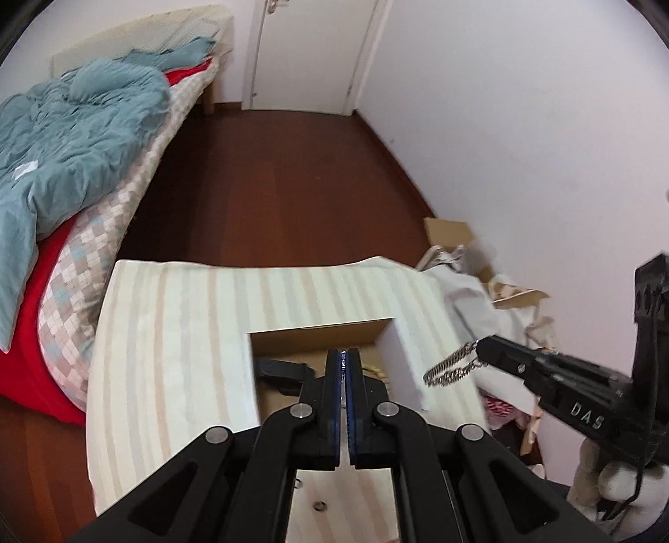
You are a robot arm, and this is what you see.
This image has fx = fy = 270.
Let me check the distance from the striped cloth-covered table seen at column 175, row 338 to point column 202, row 200.
I'd say 38.8 inches.
depth from camera for the striped cloth-covered table seen at column 175, row 338
12.3 inches from the camera.
From where this photo was taken, how far away is the open cardboard box seen at column 320, row 331?
12.0 inches.
So how far away from us is point column 404, row 177 in this picture?
Looks like 59.8 inches.
